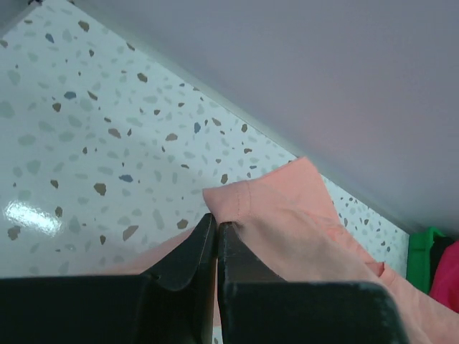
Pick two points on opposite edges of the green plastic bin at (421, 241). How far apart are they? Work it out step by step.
Real size ≈ 14.6 cm
Edge pixels: (413, 285), (429, 228)
Size in the image = sqrt((429 - 413)^2 + (285 - 228)^2) = 59 px
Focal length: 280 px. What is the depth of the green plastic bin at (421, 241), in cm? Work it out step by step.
Distance = focal length * real size / size in the image = 280 * 14.6 / 59 = 69.3 cm
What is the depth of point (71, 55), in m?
0.419
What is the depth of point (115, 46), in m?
0.458
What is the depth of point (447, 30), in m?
0.336
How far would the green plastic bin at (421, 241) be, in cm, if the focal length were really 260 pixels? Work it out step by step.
Distance = focal length * real size / size in the image = 260 * 14.6 / 59 = 64.3 cm
